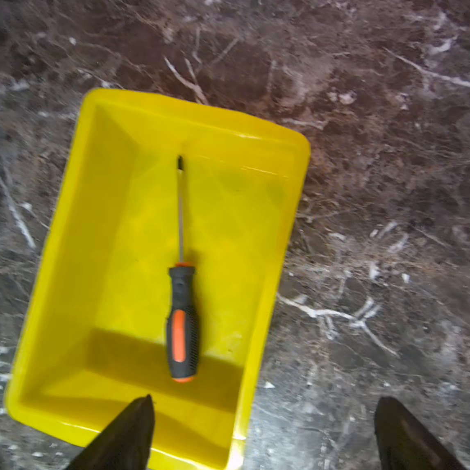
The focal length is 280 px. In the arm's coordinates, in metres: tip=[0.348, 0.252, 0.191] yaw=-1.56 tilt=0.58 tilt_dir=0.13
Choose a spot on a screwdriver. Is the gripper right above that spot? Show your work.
Screwdriver: pixel (182, 321)
Where the gripper would land: (273, 327)
Offset right in the picture ≈ -0.080 m
Offset up in the picture ≈ 0.009 m
Picture right, in the arm's axes = (cos(yaw), sin(yaw)) = (cos(-1.56), sin(-1.56)) = (0.011, -1.000)
Picture up, in the arm's axes = (-sin(yaw), cos(yaw)) = (1.000, 0.011)
Move = offset right · picture right + offset up · picture up = -0.080 · (0.011, -1.000) + 0.009 · (1.000, 0.011) = (0.008, 0.080) m
Target = tip + move = (0.348, 0.252) + (0.008, 0.080) = (0.356, 0.332) m
Distance to move = √(0.008² + 0.080²) = 0.080 m
Lined up (within 0.02 m)? 0.080 ≥ 0.02, so no
